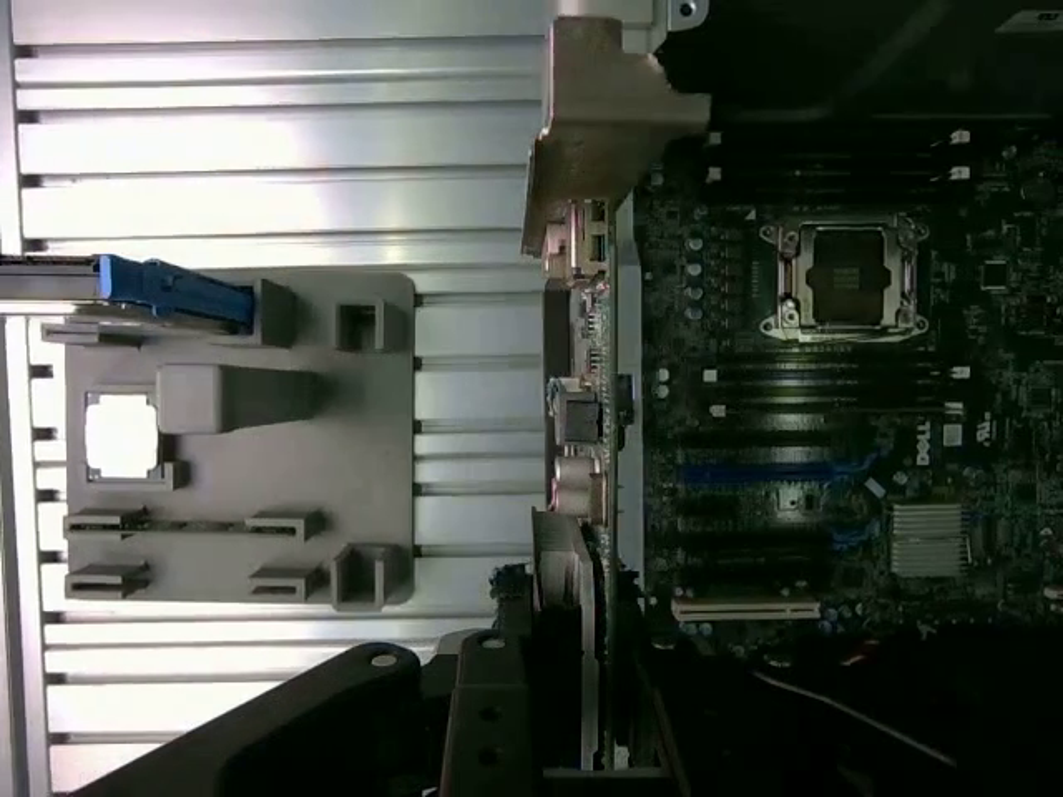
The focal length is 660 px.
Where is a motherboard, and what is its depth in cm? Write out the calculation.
Location: (854, 281)
Edges: (847, 125), (861, 632)
Apparent size = √((861 − 847)² + (632 − 125)²) = 507 px
Physical size ≈ 30.7 cm
Depth = focal length × physical size ÷ apparent size = 660 × 30.7 ÷ 507 = 40.0 cm
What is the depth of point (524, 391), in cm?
40.8
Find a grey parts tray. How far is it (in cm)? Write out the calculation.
Location: (241, 465)
Edges: (68, 437), (412, 439)
Apparent size = √((412 − 68)² + (439 − 437)²) = 344 px
Physical size ≈ 21.6 cm
Depth = focal length × physical size ÷ apparent size = 660 × 21.6 ÷ 344 = 41.4 cm
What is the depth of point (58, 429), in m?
0.415
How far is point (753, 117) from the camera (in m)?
0.380
